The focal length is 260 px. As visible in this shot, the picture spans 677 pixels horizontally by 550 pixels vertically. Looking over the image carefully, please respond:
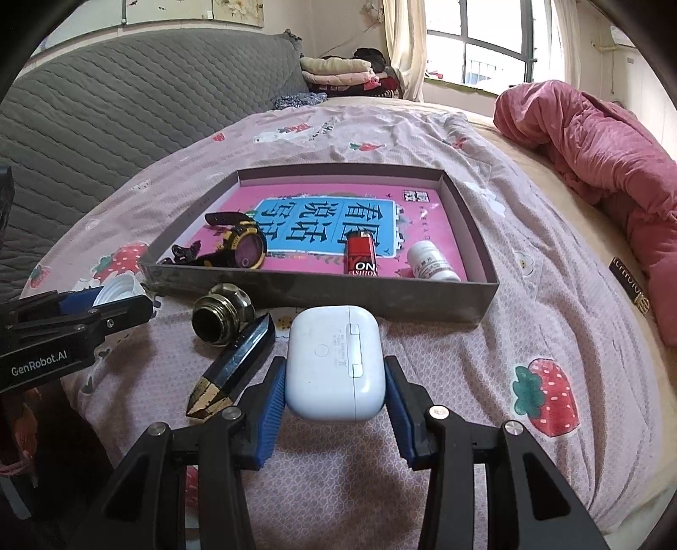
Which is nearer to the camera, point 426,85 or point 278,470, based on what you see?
point 278,470

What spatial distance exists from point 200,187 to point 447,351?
438 millimetres

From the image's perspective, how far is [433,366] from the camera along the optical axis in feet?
0.512

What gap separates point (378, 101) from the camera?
119.0 cm

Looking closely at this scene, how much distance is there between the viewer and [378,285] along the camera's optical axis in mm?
159

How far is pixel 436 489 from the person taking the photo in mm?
46

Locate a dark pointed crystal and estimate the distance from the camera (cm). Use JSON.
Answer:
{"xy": [237, 372], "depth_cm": 14.6}

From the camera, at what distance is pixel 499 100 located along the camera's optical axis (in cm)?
64.8

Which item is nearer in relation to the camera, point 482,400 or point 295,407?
point 295,407

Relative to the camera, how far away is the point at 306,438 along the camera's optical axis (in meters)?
0.129

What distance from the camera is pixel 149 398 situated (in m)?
0.144

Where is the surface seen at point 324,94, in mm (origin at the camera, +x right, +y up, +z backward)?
(-75, 1277, -1284)

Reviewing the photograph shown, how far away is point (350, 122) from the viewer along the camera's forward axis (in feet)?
1.985

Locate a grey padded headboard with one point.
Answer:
(127, 97)

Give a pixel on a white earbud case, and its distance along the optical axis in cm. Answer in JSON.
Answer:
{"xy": [337, 364], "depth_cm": 10.5}

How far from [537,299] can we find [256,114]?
1.061m

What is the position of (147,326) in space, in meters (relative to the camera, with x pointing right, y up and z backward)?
(-0.166, -0.027, -0.182)

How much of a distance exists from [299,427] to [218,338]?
0.251ft

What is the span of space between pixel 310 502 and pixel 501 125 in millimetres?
1188
